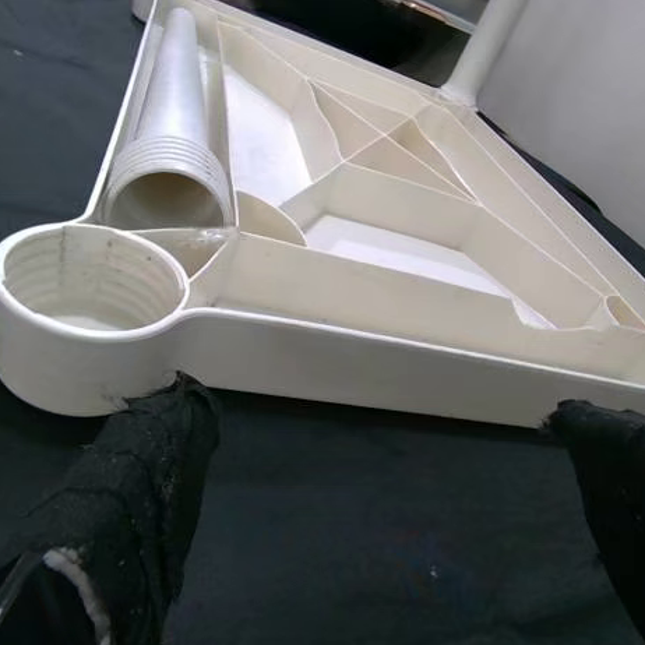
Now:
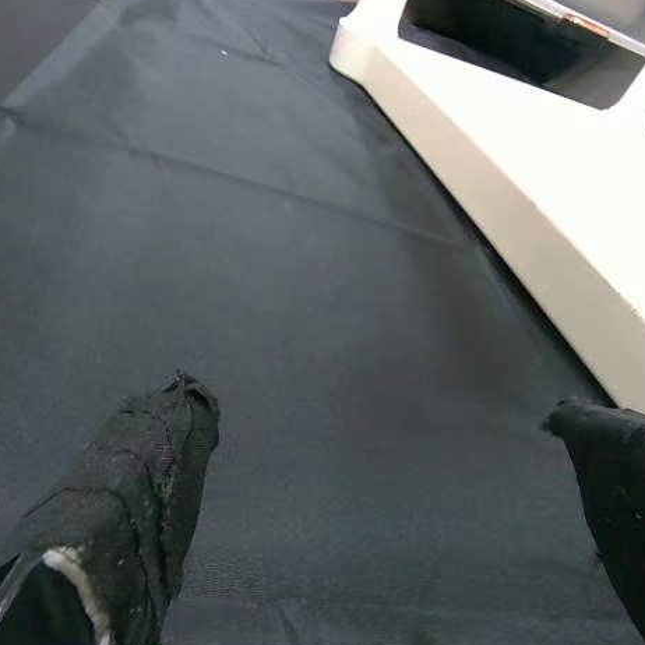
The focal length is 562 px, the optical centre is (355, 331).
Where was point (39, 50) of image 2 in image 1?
out of view
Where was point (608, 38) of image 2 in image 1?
[444, 21]
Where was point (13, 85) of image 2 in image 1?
out of view
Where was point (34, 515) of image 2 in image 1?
on the gripper
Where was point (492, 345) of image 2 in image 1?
hidden
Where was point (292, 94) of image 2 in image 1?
[107, 97]
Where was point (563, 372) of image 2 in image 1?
hidden
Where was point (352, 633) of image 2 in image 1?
out of view
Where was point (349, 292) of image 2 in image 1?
hidden
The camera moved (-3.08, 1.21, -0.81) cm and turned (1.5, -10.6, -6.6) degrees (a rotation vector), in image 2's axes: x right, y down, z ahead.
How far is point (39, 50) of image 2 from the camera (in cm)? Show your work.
Same point in image 1: out of view, so can't triangulate
Estimated depth ≈ 31.1 cm
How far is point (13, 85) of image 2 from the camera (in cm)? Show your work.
Same point in image 1: out of view, so can't triangulate
Estimated depth ≈ 27.2 cm
